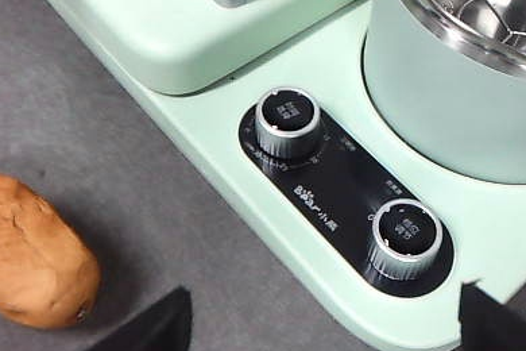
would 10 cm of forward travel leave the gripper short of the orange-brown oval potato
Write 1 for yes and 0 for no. 1
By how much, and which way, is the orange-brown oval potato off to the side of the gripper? Left 15.5 cm
